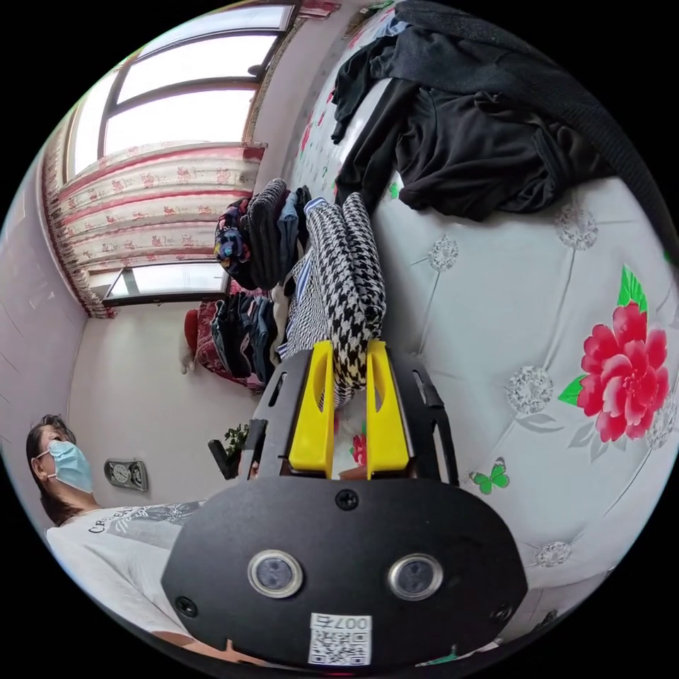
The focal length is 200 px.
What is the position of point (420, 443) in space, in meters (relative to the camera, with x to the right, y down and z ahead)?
(0.030, 0.035, 0.063)

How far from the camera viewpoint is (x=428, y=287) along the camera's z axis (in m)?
0.187

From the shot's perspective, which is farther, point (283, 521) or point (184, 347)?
point (184, 347)

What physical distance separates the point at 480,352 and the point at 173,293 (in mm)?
1969

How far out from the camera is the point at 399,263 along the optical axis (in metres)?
0.222

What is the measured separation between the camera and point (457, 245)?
0.150m

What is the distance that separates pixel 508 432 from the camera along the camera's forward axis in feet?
0.363

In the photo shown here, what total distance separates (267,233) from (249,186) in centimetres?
112.6

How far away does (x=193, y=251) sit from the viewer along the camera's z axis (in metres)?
1.369

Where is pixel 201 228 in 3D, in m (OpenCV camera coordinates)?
(-1.130, -0.991, 1.249)

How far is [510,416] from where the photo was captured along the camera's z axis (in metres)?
0.111

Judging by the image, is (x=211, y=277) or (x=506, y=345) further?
(x=211, y=277)

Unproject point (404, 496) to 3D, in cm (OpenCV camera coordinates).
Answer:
(1.9, 4.1, 4.4)

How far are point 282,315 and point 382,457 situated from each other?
818 mm

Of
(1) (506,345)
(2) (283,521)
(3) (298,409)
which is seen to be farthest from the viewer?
(1) (506,345)

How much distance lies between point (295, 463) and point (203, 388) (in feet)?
6.022

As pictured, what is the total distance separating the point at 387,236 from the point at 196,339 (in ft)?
5.648

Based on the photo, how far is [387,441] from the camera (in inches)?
2.57

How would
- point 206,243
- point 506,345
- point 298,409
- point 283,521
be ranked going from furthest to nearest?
point 206,243 → point 506,345 → point 298,409 → point 283,521

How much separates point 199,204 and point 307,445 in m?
1.879

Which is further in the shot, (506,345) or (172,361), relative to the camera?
(172,361)

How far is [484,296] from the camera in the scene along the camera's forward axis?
0.133 meters

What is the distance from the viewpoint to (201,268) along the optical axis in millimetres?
1557
